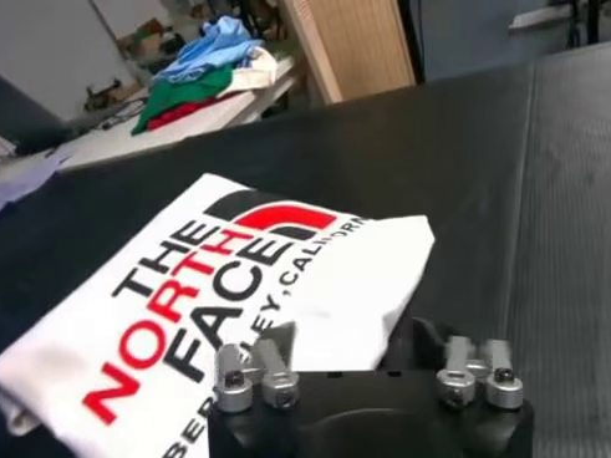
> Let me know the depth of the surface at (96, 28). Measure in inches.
It's about 147.6 in away.
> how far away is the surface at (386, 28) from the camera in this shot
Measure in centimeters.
The camera is 175.3 cm from the surface at (386, 28).
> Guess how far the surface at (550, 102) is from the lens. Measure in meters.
Its depth is about 0.361 m.
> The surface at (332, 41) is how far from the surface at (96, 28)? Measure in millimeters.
Roughly 2861 mm in a straight line.
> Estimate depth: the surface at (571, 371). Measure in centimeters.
17.8 cm from the camera.
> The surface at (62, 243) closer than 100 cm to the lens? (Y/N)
Y
